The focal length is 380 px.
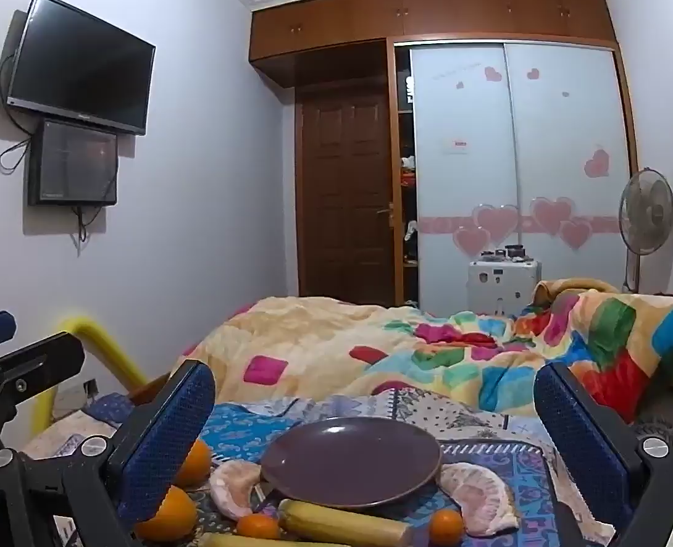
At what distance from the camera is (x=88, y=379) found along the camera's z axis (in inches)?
49.28

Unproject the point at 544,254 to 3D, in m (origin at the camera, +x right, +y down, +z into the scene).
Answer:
(1.215, -0.108, 2.001)

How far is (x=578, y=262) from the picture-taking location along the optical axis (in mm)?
1935

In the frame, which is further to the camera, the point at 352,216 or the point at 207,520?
the point at 352,216

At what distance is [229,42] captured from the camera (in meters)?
2.15

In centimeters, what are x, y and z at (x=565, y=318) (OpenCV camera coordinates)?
(58.7, 12.1, 85.7)

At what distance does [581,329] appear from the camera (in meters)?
0.76

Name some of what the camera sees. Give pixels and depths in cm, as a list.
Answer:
- empty purple plate (351, 463): 39.5 cm

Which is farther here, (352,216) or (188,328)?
(352,216)

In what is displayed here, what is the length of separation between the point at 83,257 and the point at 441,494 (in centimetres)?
146.3

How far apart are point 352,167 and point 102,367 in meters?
2.27

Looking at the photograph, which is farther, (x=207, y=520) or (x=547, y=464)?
(x=547, y=464)

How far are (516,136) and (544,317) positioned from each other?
138.1cm

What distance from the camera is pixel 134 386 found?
146.9 cm

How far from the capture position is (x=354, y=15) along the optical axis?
7.045 ft

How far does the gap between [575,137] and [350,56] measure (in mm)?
1614

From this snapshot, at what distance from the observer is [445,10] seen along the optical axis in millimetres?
1969

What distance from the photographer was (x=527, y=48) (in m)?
1.87
